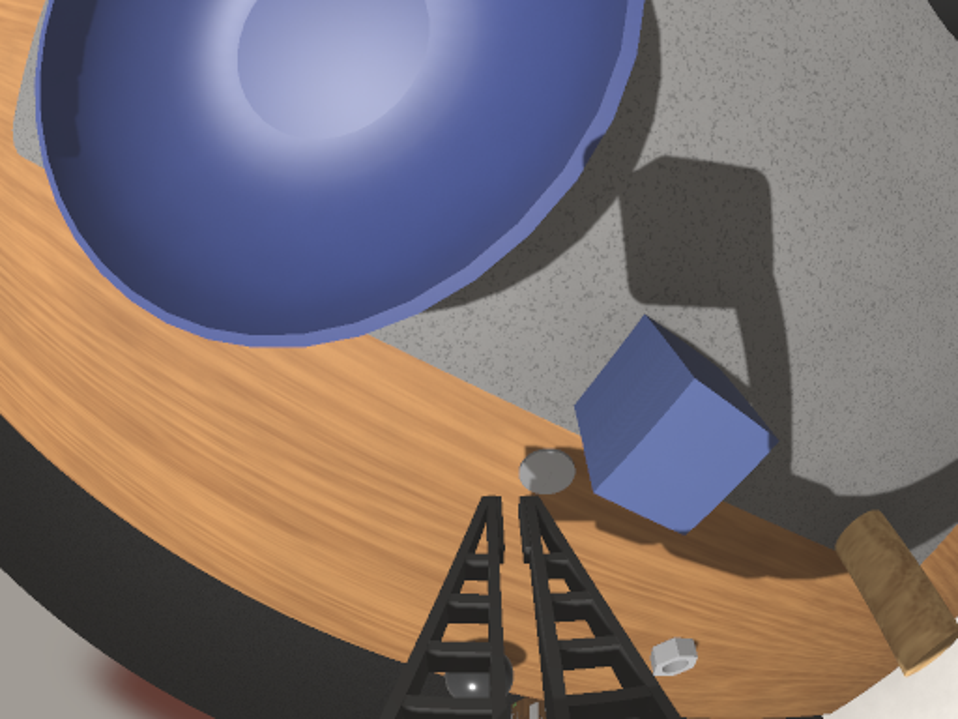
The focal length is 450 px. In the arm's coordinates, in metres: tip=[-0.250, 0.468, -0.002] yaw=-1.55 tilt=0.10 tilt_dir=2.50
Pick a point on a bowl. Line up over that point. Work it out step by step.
Bowl: at (317, 148)
Where the gripper would land: (510, 430)
Offset right in the image ≈ -0.059 m
Offset up in the image ≈ 0.094 m
Image right, in the arm's axes = (cos(yaw), sin(yaw)) = (cos(-1.55), sin(-1.55)) = (0.021, -1.000)
Image up, in the arm's axes = (-sin(yaw), cos(yaw)) = (1.000, 0.021)
Move = offset right × image right + offset up × image up = -0.059 × (0.021, -1.000) + 0.094 × (1.000, 0.021) = (0.093, 0.061) m
Goal = tip + move = (-0.250, 0.468) + (0.093, 0.061) = (-0.157, 0.529) m
Distance to move = √(0.093² + 0.061²) = 0.111 m
Lined up before the move (within 0.02 m)? 0.111 ≥ 0.02, so no
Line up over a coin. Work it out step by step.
Coin: at (547, 470)
Where the gripper would land: (510, 430)
Offset right in the image ≈ 0.015 m
Offset up in the image ≈ -0.016 m
Image right, in the arm's axes = (cos(yaw), sin(yaw)) = (cos(-1.55), sin(-1.55)) = (0.021, -1.000)
Image up, in the arm's axes = (-sin(yaw), cos(yaw)) = (1.000, 0.021)
Move = offset right × image right + offset up × image up = 0.015 × (0.021, -1.000) + (-0.016) × (1.000, 0.021) = (-0.016, -0.015) m
Goal = tip + move = (-0.250, 0.468) + (-0.016, -0.015) = (-0.266, 0.453) m
Distance to move = √((-0.016)² + (-0.015)²) = 0.022 m
Lined up before the move (within 0.02 m)? 0.022 ≥ 0.02, so no
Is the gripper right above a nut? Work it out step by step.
Nut: at (672, 652)
Where the gripper would land: (510, 430)
Offset right in the image ≈ 0.105 m
Offset up in the image ≈ -0.150 m
Image right, in the arm's axes = (cos(yaw), sin(yaw)) = (cos(-1.55), sin(-1.55)) = (0.021, -1.000)
Image up, in the arm's axes = (-sin(yaw), cos(yaw)) = (1.000, 0.021)
Move = offset right × image right + offset up × image up = 0.105 × (0.021, -1.000) + (-0.150) × (1.000, 0.021) = (-0.148, -0.108) m
Goal = tip + move = (-0.250, 0.468) + (-0.148, -0.108) = (-0.398, 0.360) m
Distance to move = √((-0.148)² + (-0.108)²) = 0.183 m
Lined up (within 0.02 m)? 0.183 ≥ 0.02, so no
